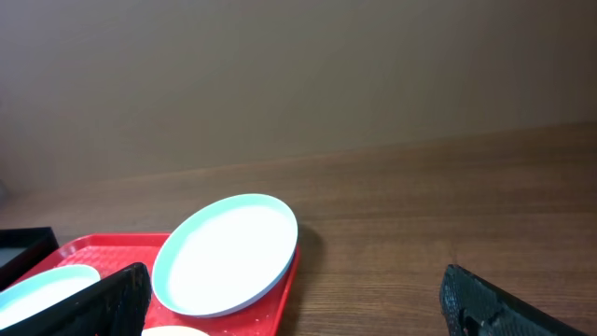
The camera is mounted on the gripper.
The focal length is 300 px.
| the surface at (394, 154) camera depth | 22 inches |
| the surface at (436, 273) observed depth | 12 inches |
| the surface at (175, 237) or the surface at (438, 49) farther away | The surface at (438, 49) |
